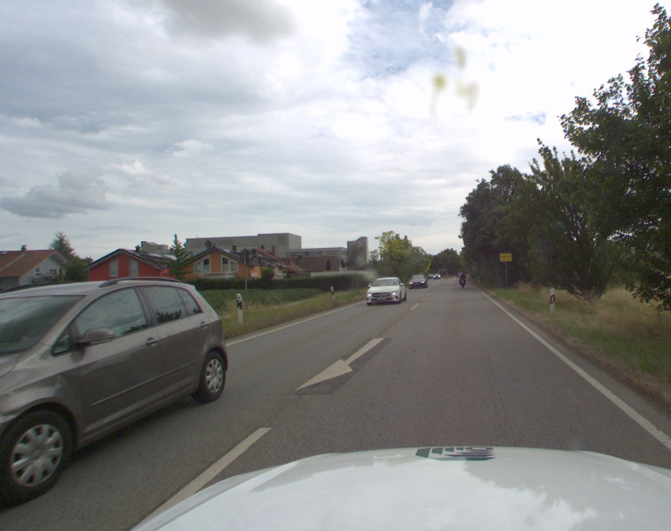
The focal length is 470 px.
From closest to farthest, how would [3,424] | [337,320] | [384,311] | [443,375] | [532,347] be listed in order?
[3,424] < [443,375] < [532,347] < [337,320] < [384,311]

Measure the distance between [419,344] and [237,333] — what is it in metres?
4.24

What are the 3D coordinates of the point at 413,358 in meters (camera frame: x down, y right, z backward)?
(1.62, 1.42, -8.30)

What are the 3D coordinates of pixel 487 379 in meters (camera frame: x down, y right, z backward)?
(1.57, 2.13, -6.31)

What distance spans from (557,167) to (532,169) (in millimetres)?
1781

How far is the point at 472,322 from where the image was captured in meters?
13.7

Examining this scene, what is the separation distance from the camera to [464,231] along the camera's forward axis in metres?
42.6

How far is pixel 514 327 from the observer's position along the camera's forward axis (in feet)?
38.9

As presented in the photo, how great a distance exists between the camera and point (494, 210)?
37145 mm

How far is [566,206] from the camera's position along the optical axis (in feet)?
53.1

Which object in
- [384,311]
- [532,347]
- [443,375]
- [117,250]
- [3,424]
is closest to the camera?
[3,424]

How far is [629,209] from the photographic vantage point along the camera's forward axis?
843 centimetres

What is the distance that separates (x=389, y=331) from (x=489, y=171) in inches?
1378

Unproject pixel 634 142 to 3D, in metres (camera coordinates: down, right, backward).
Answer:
(-2.10, 5.12, -7.22)

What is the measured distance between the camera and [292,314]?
19.4 m

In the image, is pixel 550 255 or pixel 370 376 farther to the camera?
pixel 550 255

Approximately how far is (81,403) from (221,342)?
225 cm

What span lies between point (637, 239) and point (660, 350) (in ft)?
11.5

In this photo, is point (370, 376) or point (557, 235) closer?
point (370, 376)

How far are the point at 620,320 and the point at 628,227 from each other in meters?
3.64

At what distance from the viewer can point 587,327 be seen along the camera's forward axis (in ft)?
31.7

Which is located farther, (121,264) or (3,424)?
(121,264)

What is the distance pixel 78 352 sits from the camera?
4.68 m
